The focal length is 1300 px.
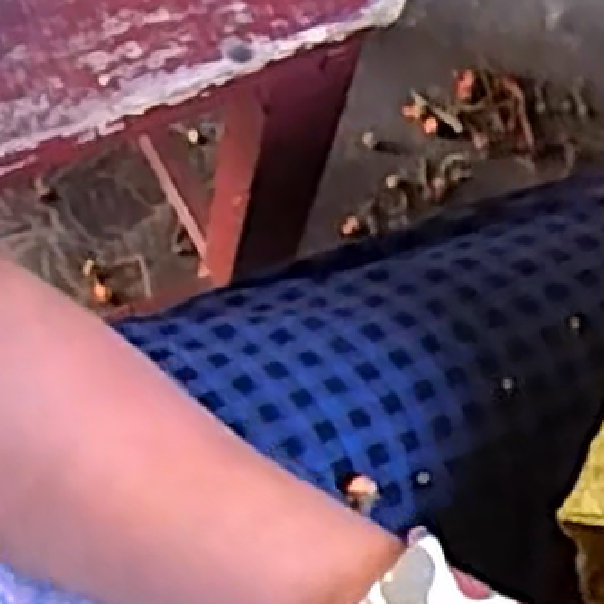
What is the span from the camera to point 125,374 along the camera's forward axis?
0.36m

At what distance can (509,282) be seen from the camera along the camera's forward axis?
538mm

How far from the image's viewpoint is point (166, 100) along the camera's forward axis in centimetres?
53.8

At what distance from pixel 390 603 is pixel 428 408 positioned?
0.613 ft

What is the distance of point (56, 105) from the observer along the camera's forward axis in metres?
0.52

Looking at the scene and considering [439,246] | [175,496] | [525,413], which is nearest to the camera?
[175,496]

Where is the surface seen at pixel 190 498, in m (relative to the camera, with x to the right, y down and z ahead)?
(-0.029, 0.051, 0.345)

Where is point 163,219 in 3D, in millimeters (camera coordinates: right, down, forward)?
(-119, -71, 1109)

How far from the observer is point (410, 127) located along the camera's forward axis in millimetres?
1183

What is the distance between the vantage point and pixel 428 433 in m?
0.50

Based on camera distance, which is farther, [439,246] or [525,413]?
[439,246]

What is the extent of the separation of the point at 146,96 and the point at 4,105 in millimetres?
59

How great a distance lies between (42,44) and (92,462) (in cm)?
25.0

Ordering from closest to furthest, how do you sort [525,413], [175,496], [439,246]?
[175,496] → [525,413] → [439,246]

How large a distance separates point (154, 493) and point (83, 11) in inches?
10.75

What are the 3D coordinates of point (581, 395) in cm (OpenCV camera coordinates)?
(10.6, 3.5, 52.0)

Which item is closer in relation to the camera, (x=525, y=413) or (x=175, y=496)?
(x=175, y=496)

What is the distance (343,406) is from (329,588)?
16.6 cm

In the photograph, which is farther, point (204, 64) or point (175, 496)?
point (204, 64)

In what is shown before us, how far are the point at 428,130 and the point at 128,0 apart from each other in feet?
2.13

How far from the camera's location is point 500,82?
1217mm

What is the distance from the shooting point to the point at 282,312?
0.53 metres

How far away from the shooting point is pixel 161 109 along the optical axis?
54.2 cm
